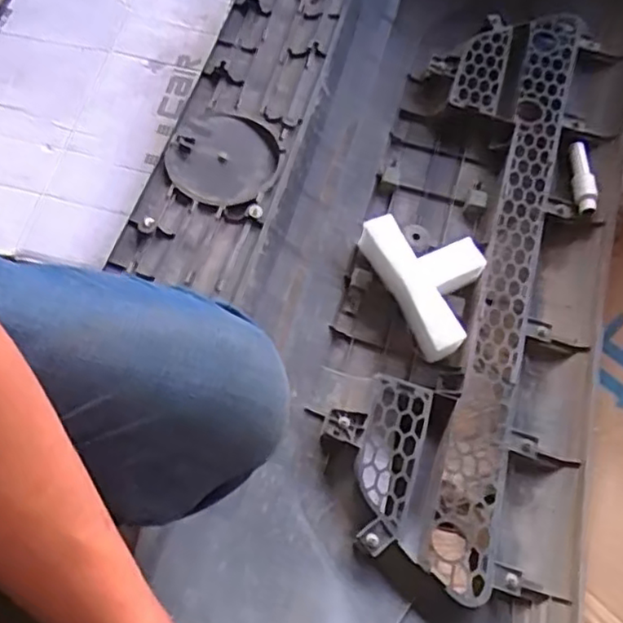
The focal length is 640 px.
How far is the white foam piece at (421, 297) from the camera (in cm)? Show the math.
Endpoints: (378, 216), (458, 349)
Real size ≈ 18.5 cm
Size in the image = √((458 − 378)² + (349 − 216)²) = 155 px
Distance = focal length × real size / size in the image = 640 × 18.5 / 155 = 76.4 cm
